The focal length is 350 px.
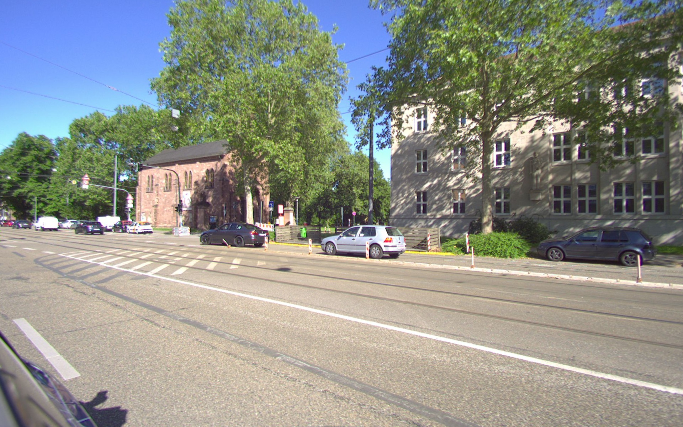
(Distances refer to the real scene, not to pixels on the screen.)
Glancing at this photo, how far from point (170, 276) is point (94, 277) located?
2000 millimetres

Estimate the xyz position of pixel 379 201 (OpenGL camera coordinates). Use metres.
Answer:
(8.29, 1.99, -68.25)

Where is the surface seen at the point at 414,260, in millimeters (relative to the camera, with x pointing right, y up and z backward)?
(3802, -2245, -17101)

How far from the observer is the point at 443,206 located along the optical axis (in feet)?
95.1

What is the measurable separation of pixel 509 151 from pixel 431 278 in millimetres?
19568

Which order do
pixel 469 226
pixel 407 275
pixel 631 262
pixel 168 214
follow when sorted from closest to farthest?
pixel 407 275 → pixel 631 262 → pixel 469 226 → pixel 168 214

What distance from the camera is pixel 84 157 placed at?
63924 millimetres

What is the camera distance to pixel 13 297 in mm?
7352

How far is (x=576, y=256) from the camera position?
48.1 feet

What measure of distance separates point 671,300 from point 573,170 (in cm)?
1923

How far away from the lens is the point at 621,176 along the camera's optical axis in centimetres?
2212

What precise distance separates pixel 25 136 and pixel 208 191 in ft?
193

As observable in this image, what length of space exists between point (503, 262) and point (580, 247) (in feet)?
9.84

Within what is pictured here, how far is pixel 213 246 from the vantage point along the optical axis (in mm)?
22459

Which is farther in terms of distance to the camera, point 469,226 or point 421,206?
point 421,206

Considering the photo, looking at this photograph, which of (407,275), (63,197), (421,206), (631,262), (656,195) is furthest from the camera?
(63,197)

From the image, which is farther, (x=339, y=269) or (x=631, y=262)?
(x=631, y=262)

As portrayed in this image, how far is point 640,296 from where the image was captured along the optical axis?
778 centimetres

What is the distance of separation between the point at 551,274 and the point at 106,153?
7286 centimetres

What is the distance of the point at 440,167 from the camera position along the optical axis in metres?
29.2

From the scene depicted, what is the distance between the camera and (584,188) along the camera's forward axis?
2429 cm

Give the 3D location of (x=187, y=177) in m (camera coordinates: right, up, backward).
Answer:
(-20.50, 4.63, -48.86)

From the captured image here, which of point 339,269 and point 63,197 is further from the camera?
point 63,197
